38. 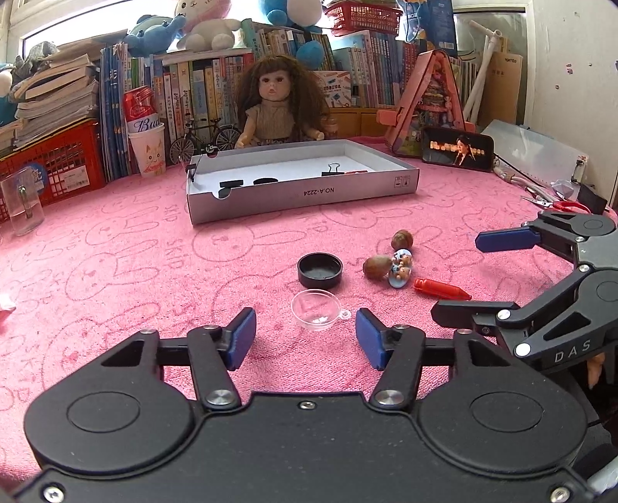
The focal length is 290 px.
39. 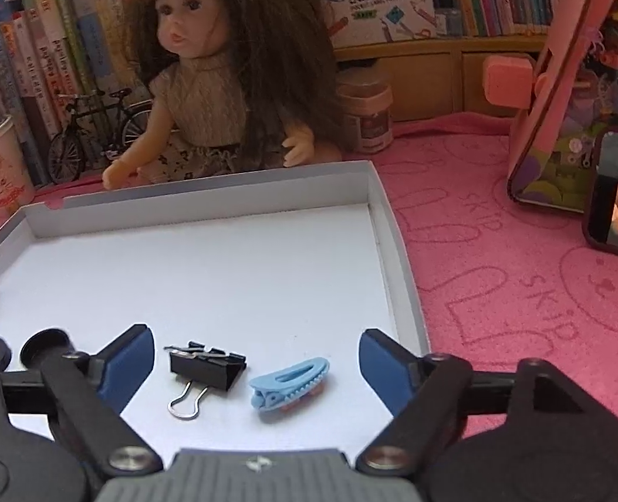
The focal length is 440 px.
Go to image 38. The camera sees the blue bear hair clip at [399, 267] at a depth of 21.0 cm.
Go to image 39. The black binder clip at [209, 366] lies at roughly 19.8 cm from the camera.
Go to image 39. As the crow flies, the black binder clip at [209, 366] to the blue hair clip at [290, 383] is 4.0 cm.
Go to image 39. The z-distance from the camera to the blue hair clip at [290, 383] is 18.7 cm.
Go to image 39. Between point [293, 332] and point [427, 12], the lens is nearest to point [293, 332].
